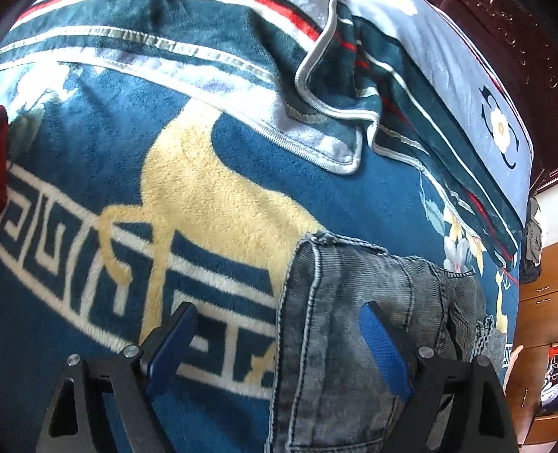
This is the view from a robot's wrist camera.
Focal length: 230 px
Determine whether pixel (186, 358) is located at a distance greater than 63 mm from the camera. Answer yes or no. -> yes
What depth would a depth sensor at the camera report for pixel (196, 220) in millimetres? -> 122
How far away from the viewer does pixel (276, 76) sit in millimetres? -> 146
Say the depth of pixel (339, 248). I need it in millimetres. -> 129
